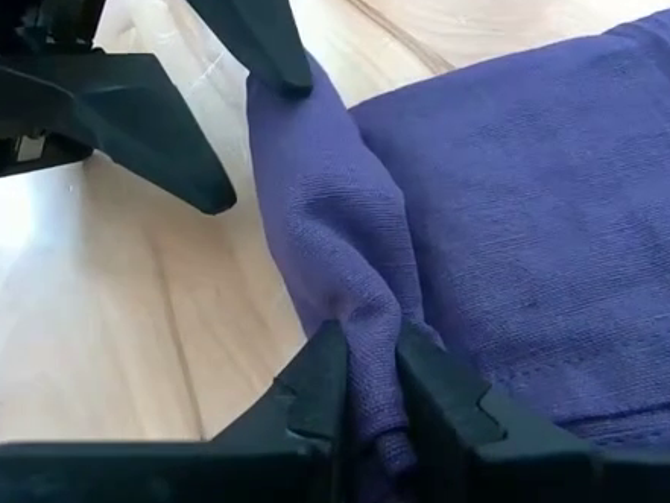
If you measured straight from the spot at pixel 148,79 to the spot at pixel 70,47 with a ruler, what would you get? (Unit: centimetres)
3.0 centimetres
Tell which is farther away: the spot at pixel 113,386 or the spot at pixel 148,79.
I'd go with the spot at pixel 148,79.
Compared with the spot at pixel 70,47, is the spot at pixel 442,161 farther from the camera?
no
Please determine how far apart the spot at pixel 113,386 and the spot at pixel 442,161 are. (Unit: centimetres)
10.4 centimetres
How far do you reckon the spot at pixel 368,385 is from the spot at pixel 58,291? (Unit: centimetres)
Estimated: 10.8 centimetres.
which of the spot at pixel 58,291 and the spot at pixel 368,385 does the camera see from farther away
The more distant is the spot at pixel 58,291.
